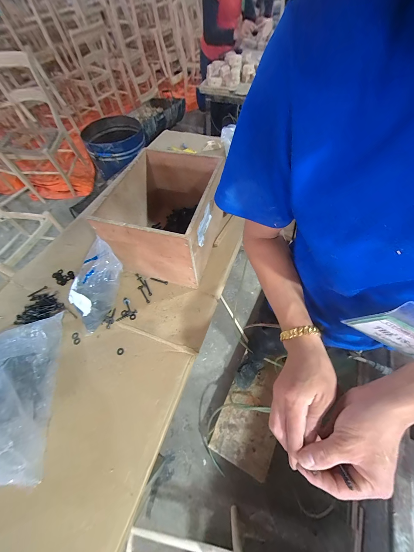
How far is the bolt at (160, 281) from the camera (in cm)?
66.7
